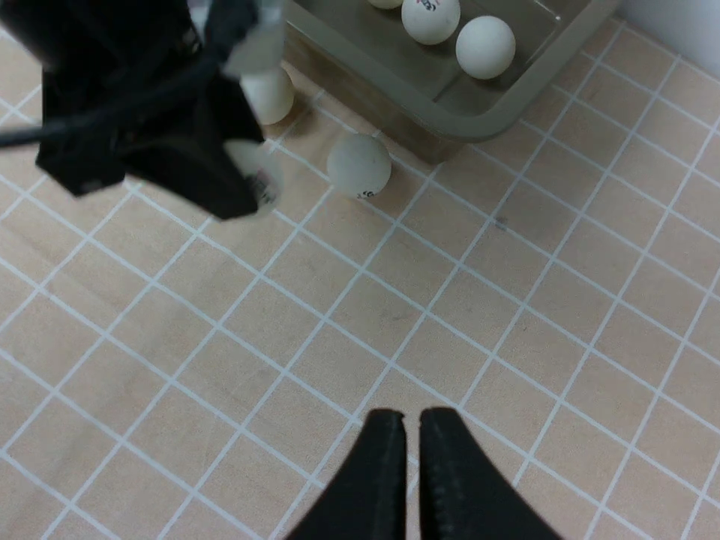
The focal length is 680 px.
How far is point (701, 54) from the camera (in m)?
0.505
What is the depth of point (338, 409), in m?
0.387
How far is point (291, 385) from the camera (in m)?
0.389
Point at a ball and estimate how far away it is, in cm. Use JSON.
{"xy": [485, 38], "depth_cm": 44.6}
